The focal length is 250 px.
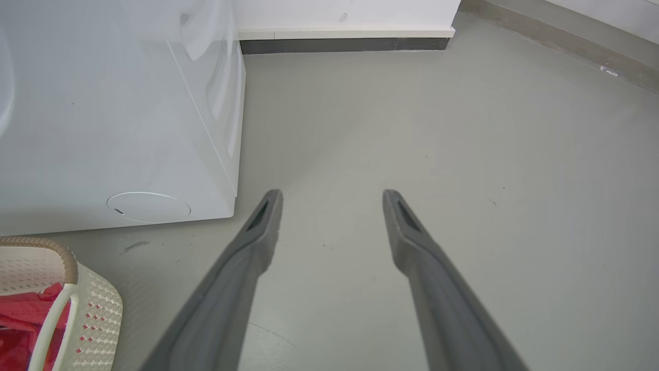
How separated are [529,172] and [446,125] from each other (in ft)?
0.728

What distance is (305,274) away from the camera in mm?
443

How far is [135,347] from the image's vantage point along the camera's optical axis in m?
0.368

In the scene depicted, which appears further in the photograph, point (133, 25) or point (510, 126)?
point (510, 126)

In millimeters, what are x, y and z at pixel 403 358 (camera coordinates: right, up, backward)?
(114, -269, -380)

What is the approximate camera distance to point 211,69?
15.98 inches

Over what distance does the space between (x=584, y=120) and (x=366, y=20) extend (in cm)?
70.6

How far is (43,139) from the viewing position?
0.833 feet

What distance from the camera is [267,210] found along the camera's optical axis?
9.9cm

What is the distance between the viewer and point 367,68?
0.800 m

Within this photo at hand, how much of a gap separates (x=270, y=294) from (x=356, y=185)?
0.274 metres

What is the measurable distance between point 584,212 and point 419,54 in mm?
647

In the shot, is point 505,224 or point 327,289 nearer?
point 327,289

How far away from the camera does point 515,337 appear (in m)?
0.399

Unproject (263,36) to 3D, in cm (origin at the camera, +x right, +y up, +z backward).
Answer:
(-20.0, 45.3, -78.2)

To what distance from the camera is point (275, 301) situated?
41.7 cm

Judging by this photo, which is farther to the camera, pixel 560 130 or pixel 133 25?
pixel 560 130

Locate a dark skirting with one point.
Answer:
(340, 40)
